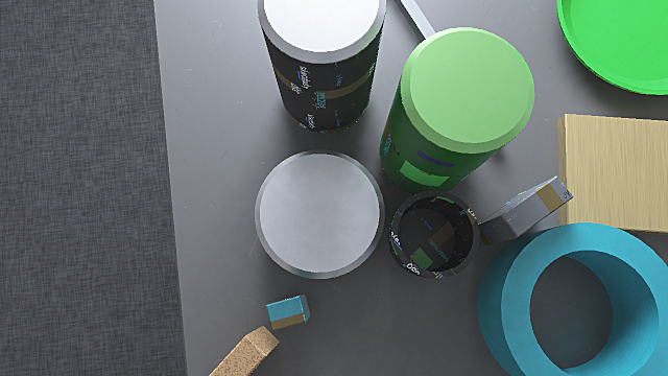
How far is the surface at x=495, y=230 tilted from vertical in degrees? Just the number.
0

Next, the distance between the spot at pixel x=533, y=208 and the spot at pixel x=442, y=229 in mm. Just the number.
71

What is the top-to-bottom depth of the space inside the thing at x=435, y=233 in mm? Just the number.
38

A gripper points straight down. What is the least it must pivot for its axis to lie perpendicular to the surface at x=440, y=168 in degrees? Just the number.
90

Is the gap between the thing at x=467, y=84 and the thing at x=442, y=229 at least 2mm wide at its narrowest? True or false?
true

